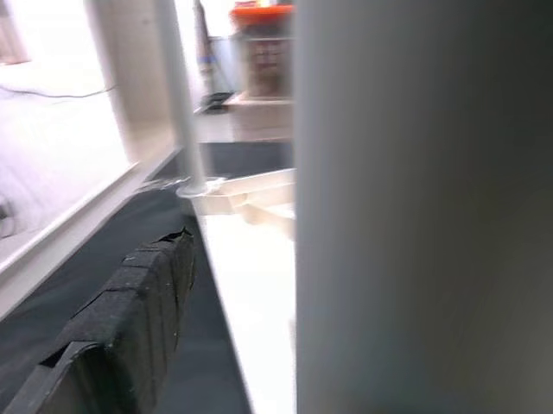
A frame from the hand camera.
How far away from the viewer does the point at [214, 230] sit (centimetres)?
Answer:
around 48.7 centimetres
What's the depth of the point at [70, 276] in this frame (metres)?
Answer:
around 0.440 metres
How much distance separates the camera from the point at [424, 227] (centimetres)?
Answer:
around 6.3 centimetres
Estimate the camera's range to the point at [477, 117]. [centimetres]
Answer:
around 4.3 centimetres
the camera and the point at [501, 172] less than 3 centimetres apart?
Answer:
no
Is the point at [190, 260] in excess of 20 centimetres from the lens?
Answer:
no
